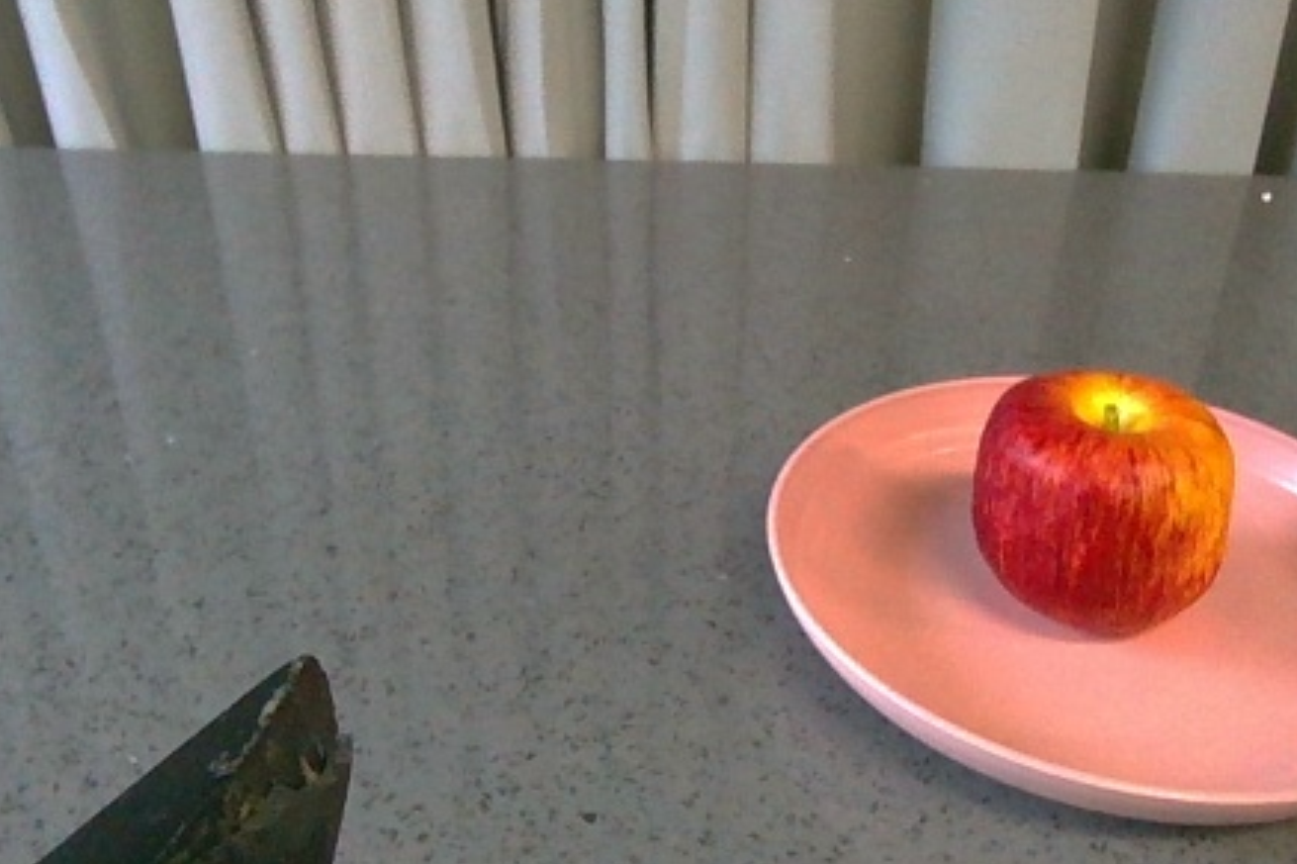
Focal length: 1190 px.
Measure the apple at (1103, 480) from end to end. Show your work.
True size ~ 7.4 cm
Opposite edges: (1086, 632), (1116, 372)
Size in pixels = sqrt((1116 - 1086)**2 + (632 - 372)**2) = 262 px
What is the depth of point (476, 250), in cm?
60.4
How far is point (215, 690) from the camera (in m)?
0.318
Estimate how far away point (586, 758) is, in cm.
29.8
